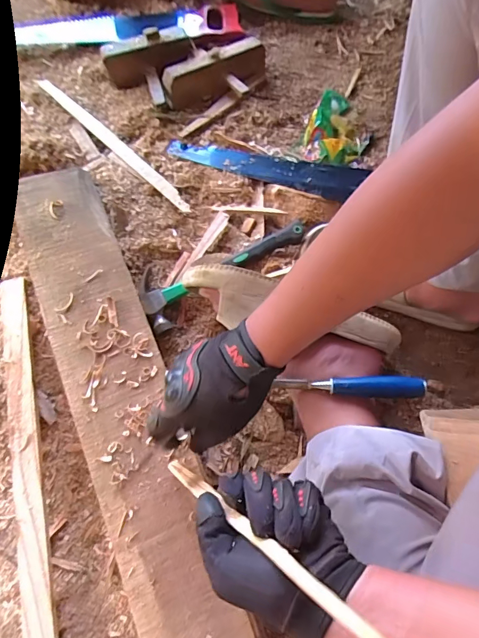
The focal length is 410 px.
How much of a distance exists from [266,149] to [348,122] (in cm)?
15.5

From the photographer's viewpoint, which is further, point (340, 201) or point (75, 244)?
point (340, 201)

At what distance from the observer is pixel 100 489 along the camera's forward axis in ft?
1.511

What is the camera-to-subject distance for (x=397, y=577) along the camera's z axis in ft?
1.005

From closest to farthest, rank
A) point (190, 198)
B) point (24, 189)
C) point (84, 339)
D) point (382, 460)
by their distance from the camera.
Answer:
point (382, 460) < point (84, 339) < point (24, 189) < point (190, 198)

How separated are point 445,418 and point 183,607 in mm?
345

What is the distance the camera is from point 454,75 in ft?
1.294

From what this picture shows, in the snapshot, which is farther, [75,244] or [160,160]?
[160,160]

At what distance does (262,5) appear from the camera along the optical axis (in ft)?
2.683

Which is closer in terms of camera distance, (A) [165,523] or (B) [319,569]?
(B) [319,569]

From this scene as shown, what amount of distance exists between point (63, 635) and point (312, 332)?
18.26 inches

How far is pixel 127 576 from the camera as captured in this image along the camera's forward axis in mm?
433

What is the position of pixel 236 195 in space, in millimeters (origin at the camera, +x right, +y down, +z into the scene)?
(-5, -200, 657)

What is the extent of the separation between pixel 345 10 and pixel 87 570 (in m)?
1.105

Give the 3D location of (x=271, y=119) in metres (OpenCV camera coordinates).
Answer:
(0.056, -0.347, 0.707)

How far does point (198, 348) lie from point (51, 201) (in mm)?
341

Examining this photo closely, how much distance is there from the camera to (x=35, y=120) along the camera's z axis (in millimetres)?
673

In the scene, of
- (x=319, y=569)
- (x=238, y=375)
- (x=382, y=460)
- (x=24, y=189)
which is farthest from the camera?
(x=24, y=189)

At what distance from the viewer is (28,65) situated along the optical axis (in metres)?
0.735

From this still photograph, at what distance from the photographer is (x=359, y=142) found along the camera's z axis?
701mm

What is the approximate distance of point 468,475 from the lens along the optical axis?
16.51 inches

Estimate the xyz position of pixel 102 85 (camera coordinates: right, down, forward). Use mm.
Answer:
(-240, -410, 713)

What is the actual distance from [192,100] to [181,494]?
63.0 cm
